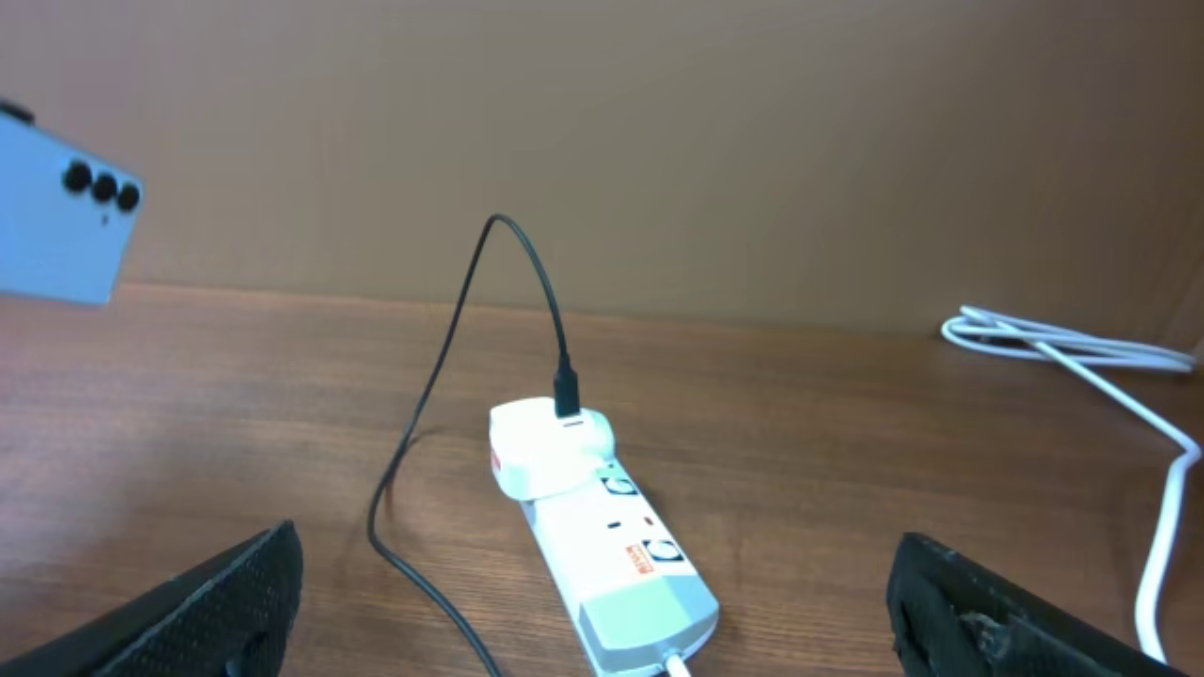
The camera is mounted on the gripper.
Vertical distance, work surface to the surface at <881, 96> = 8.9 in.
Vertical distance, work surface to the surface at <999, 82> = 9.6 in.
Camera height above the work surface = 10.2 in.
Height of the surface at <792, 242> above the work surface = 3.4 in.
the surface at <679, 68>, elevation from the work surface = 9.5 in.
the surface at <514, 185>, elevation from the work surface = 5.0 in.
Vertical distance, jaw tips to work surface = 7.3 in.
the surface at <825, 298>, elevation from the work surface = 1.2 in.
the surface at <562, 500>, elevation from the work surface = 1.1 in.
